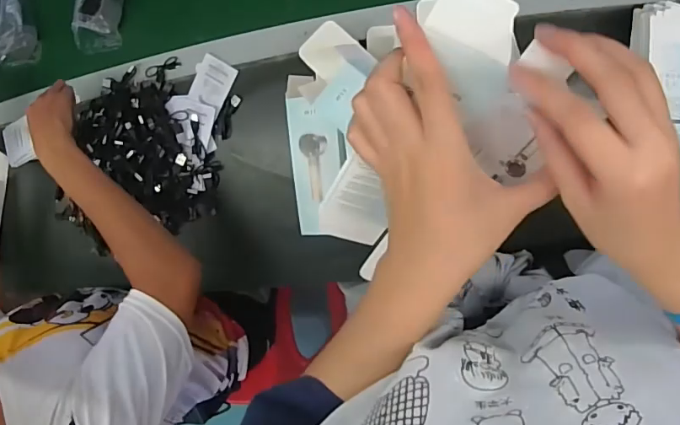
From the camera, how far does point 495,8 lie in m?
0.248

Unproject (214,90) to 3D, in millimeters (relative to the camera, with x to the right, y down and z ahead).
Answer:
(-173, -159, 676)

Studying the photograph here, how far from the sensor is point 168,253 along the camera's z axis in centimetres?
56.9

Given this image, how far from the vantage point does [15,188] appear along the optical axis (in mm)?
841

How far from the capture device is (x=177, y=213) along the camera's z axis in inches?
28.26

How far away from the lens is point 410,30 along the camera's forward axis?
26.0 cm

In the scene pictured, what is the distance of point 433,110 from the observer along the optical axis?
26.9 centimetres

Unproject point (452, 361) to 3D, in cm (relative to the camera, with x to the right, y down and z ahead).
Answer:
(6.4, 9.1, 29.7)

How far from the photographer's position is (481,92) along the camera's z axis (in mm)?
289

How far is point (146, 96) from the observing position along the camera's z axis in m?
0.681

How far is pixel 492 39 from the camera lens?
0.259 meters

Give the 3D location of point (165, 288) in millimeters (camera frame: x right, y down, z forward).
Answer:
(-201, 89, 564)
